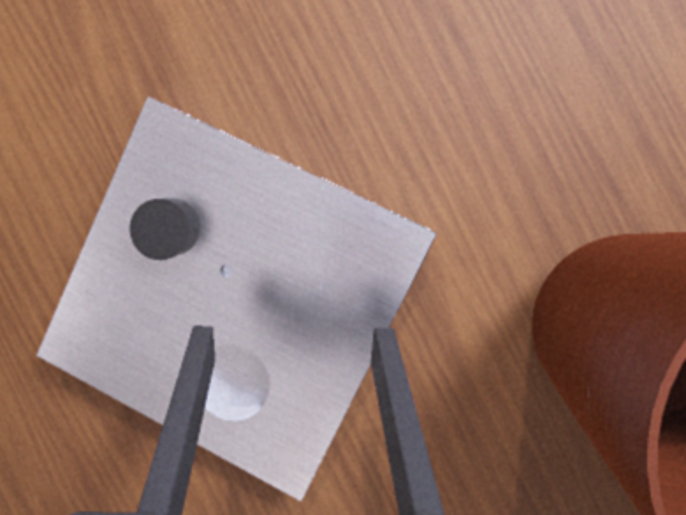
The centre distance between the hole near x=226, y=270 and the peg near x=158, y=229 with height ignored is 2.8 cm.
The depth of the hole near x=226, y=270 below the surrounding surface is 0.4 cm.
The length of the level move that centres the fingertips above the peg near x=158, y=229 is 6.3 cm.
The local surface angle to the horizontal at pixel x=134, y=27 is 0 degrees.
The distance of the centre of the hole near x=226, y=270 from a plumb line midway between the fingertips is 3.5 cm.
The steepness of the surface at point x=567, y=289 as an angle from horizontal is 84 degrees.
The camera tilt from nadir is 8 degrees.
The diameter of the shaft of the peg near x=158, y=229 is 2.3 cm.
